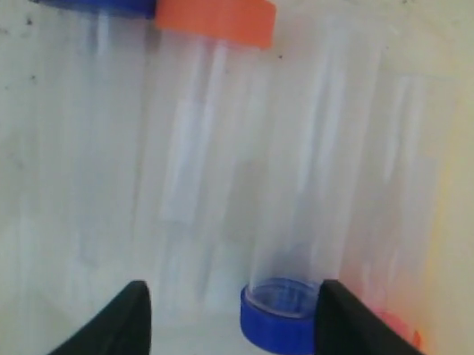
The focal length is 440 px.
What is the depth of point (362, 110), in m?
0.151
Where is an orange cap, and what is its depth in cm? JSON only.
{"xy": [216, 20], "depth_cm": 12.4}
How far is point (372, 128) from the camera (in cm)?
15.2
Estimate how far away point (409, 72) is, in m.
0.147
